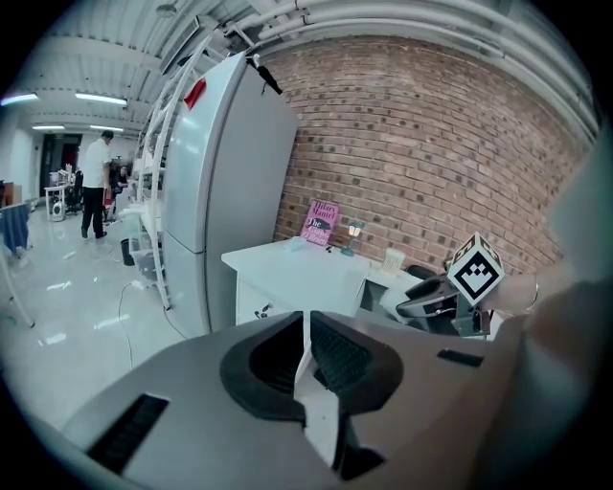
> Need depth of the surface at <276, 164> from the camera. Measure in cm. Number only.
75
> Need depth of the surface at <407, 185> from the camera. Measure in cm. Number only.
64
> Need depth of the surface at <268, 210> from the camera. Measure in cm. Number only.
83
